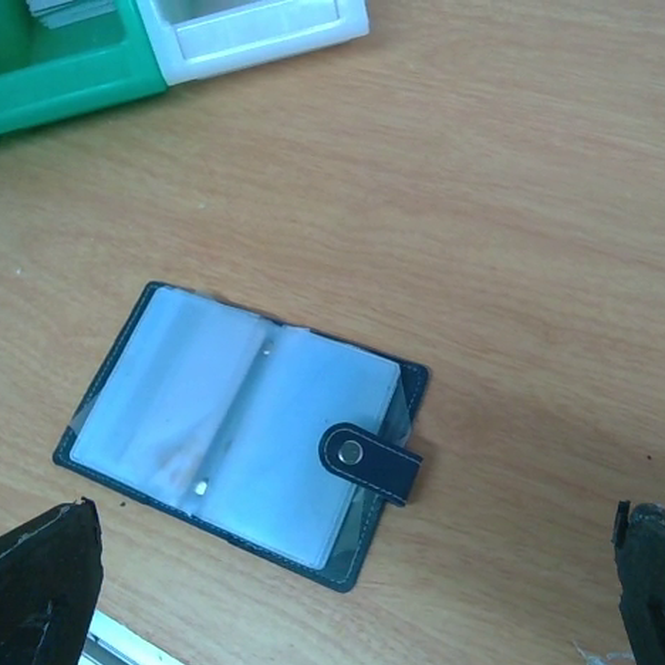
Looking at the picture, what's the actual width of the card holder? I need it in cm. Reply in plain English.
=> Probably around 10.0 centimetres.
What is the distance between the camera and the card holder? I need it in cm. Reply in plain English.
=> Around 25.3 centimetres.
